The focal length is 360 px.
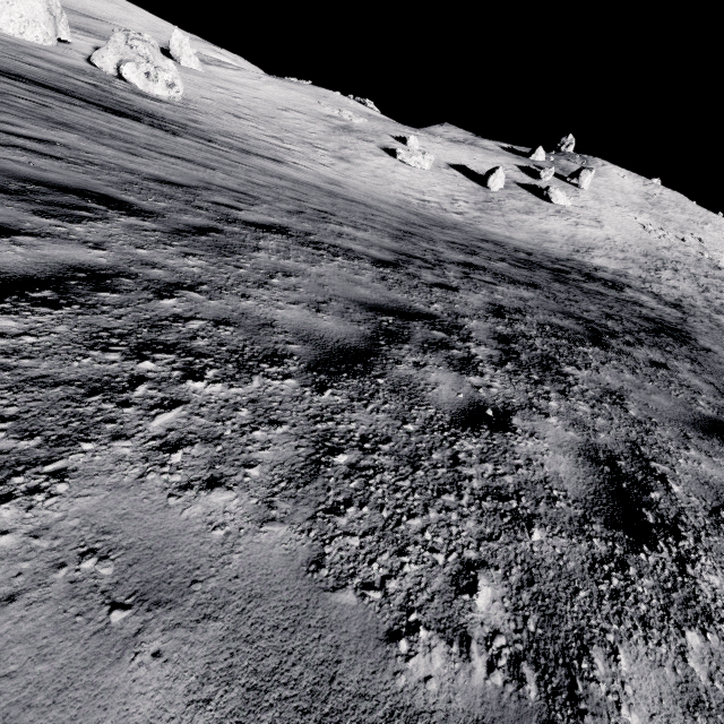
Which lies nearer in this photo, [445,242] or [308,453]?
[308,453]

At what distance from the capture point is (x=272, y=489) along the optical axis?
1.59 metres

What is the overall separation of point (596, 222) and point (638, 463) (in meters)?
45.3

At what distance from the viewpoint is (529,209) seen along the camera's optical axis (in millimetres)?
35500

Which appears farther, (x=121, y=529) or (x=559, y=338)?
(x=559, y=338)

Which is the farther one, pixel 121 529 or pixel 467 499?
pixel 467 499

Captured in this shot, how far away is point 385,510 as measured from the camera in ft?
5.56

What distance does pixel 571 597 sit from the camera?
1.62 metres

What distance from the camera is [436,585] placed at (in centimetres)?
146

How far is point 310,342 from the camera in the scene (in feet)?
9.54

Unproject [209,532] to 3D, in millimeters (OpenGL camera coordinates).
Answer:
(-562, -628, -1336)

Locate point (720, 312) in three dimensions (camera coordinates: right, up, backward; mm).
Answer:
(23212, 3190, -23469)

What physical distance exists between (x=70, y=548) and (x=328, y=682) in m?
0.90

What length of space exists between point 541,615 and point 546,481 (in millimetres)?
990

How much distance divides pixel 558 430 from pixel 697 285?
122ft

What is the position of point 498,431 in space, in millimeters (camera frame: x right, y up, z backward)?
(1008, -515, -2678)

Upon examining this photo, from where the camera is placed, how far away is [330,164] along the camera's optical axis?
27.3 m

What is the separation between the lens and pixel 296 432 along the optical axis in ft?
6.40

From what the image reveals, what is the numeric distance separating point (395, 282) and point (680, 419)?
4.00 meters

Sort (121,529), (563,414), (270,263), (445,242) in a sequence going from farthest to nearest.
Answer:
1. (445,242)
2. (270,263)
3. (563,414)
4. (121,529)

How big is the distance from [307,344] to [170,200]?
4168 mm

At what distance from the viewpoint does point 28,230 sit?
2955 millimetres

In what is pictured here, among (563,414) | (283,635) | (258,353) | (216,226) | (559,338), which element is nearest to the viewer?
(283,635)
